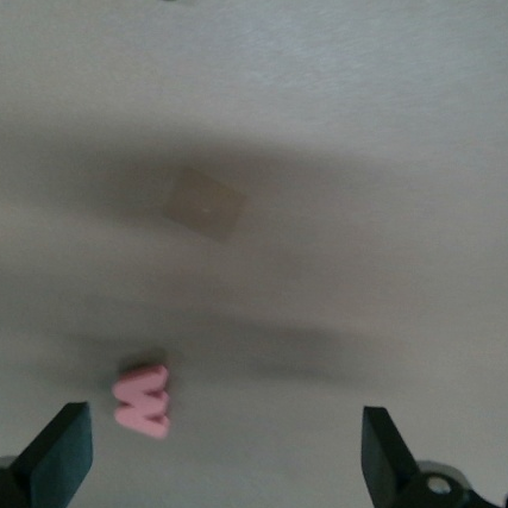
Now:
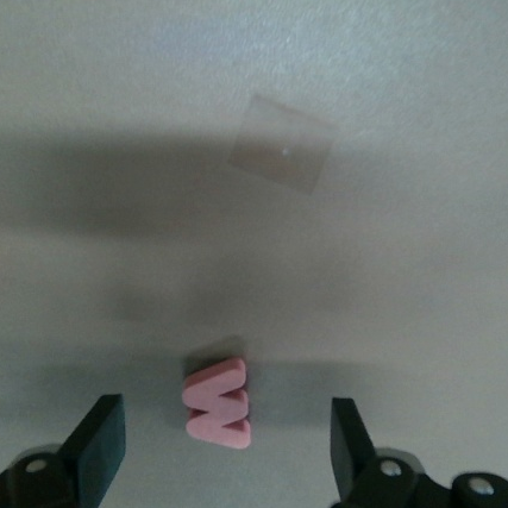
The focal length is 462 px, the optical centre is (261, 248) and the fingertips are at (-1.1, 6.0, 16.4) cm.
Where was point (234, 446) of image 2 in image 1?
[154, 436]
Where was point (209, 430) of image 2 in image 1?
[134, 420]
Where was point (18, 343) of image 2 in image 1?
out of view
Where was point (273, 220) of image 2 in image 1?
[194, 260]
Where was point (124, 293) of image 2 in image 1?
[78, 298]
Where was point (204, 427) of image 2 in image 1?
[129, 417]
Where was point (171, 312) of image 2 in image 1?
[114, 319]
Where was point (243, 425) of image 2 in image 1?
[162, 419]
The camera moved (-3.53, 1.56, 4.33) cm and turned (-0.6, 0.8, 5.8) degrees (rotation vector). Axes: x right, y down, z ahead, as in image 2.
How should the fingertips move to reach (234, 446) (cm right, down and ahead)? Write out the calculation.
Match in image 1: (154, 436)
Lens distortion: small
With the camera's turn undone = (154, 436) rotated by (0.6, -0.8, -5.8) degrees = (167, 441)
Parallax in x = 167 - 234 = -67 px
Pixels from centre = 167 - 261 = -94 px
Depth = (focal length × move right - pixels from centre × move ahead) / parallax = (462 × (-3.53) - (-94) × 4.33) / (-67) = (-1630.86 - (-407.02)) / (-67) = -1223.84 / (-67) = 18.3 cm
Right of the camera = (x - centre x) × depth / focal length = (234 - 261) × 18.3 / 462 = -1.1 cm
Down from the camera = (y - centre y) × depth / focal length = (446 - 248) × 18.3 / 462 = 7.8 cm
From the fingertips = (right, down, depth) - fingertips = (-1.1, 7.8, 18.3) - (-1.1, 6.0, 16.4) = (0.0, 1.8, 1.9) cm
Is that point where the fingertips would close? no
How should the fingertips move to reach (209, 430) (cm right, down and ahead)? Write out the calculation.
Match in image 1: (134, 420)
Lens distortion: small
With the camera's turn undone = (134, 420) rotated by (0.6, -0.8, -5.8) degrees = (145, 427)
Parallax in x = 145 - 209 = -64 px
Pixels from centre = 145 - 261 = -116 px
Depth = (focal length × move right - pixels from centre × move ahead) / parallax = (462 × (-3.53) - (-116) × 4.33) / (-64) = (-1630.86 - (-502.28)) / (-64) = -1128.58 / (-64) = 17.6 cm
Right of the camera = (x - centre x) × depth / focal length = (209 - 261) × 17.6 / 462 = -2.0 cm
Down from the camera = (y - centre y) × depth / focal length = (430 - 248) × 17.6 / 462 = 6.9 cm
From the fingertips = (right, down, depth) - fingertips = (-2.0, 6.9, 17.6) - (-1.1, 6.0, 16.4) = (-0.9, 0.9, 1.2) cm
Is that point where the fingertips would close? maybe
